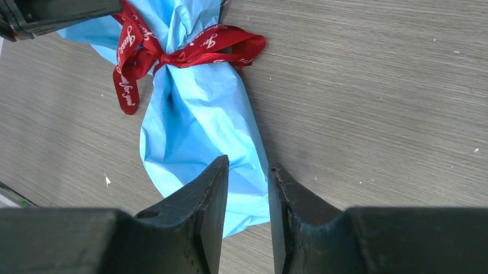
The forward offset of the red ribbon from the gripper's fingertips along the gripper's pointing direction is 17 cm.
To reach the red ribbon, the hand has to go left.
